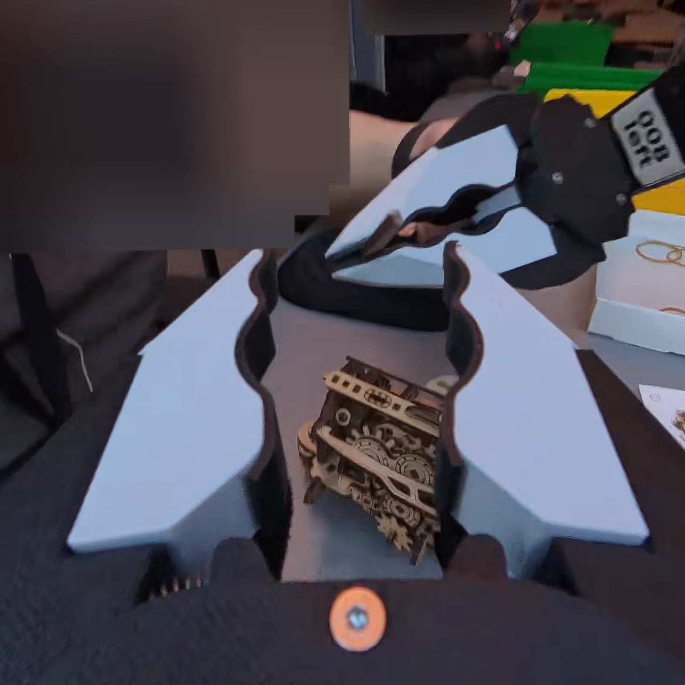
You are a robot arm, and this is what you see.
What is the distance between the camera and pixel [511, 438]? I need it in cm.
7.6
Compare the grey table at pixel [658, 361] with pixel [585, 150]: which one is closer to the camera?
pixel [585, 150]
How long would a straight line from pixel [428, 102] to pixel [201, 516] be? I need it in cm.
114.3
